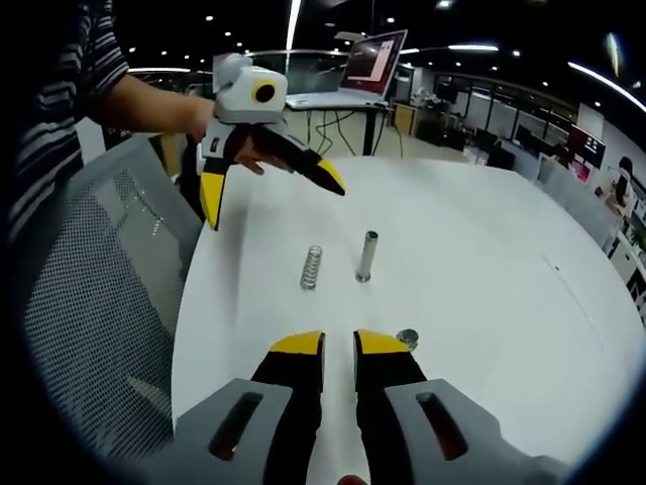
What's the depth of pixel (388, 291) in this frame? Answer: About 0.212 m
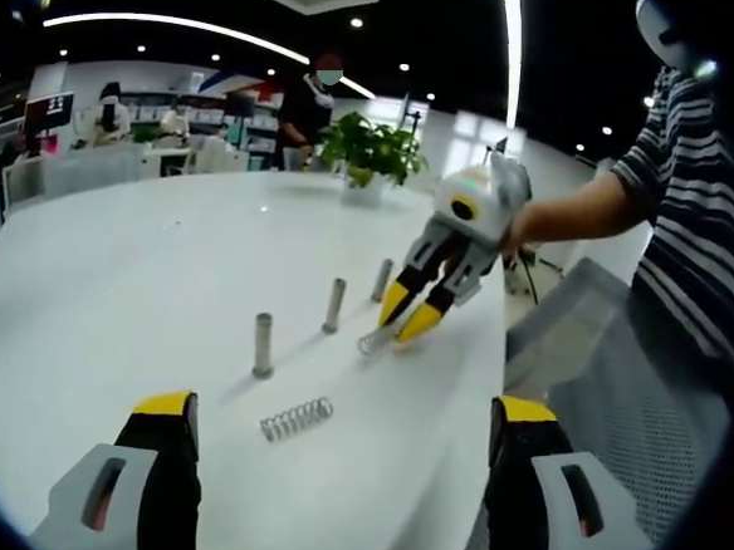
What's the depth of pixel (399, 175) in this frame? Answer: About 0.909 m
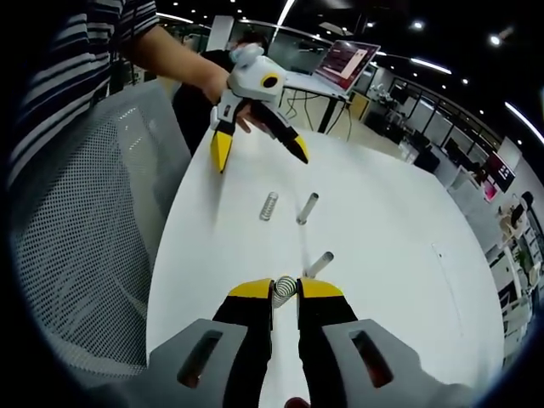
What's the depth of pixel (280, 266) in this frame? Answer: About 0.220 m
